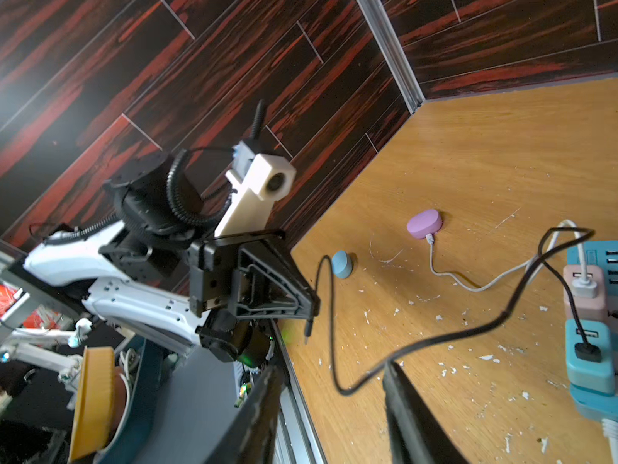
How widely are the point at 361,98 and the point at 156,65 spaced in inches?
21.01

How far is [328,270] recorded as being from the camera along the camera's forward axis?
0.590 metres

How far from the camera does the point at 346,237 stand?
618 millimetres

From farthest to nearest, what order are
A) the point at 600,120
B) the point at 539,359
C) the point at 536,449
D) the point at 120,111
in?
1. the point at 120,111
2. the point at 600,120
3. the point at 539,359
4. the point at 536,449

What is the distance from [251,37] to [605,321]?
0.771 m

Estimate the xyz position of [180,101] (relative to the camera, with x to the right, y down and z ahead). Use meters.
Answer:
(-0.298, -0.286, 0.628)

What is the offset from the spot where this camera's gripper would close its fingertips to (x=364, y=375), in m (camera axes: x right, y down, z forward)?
(0.076, 0.147, 0.284)

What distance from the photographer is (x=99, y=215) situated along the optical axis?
0.646m

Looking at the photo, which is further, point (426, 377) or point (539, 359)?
point (426, 377)

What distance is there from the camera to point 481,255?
1.197 ft

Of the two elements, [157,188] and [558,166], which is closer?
[157,188]

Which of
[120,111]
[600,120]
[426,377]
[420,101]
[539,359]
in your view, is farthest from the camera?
[420,101]

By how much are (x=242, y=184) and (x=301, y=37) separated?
627 millimetres

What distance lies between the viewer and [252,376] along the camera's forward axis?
52.7 centimetres

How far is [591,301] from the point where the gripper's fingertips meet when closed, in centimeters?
25.0

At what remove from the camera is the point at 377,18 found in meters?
0.695

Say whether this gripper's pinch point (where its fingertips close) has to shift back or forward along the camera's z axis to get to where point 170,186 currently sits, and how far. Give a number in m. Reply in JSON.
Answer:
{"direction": "forward", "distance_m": 0.144}

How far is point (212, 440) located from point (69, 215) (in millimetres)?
554

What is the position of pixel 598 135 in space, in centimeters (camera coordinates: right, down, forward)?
(42.3, -13.1, 34.9)

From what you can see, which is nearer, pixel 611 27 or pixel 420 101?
pixel 611 27

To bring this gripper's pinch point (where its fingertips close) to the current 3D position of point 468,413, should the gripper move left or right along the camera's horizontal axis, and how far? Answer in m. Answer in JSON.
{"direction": "right", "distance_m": 0.166}

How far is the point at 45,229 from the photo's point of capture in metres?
0.621

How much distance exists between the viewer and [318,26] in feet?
2.219

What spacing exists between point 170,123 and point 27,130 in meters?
0.254

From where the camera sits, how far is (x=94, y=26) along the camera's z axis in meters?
0.538

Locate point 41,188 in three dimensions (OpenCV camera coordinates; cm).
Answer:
(-57.2, -8.8, 59.5)

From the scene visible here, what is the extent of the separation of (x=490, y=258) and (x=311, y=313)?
298mm
